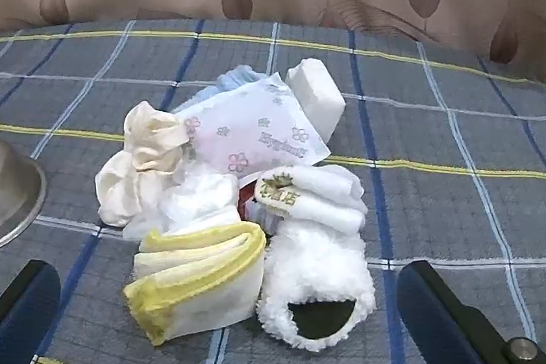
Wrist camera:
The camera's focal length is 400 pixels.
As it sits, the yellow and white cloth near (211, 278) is 65 millimetres tall.
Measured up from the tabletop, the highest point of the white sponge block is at 71 millimetres.
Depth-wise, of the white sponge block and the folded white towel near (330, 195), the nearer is the folded white towel.
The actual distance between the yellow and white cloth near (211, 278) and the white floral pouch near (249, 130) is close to 133 millimetres.
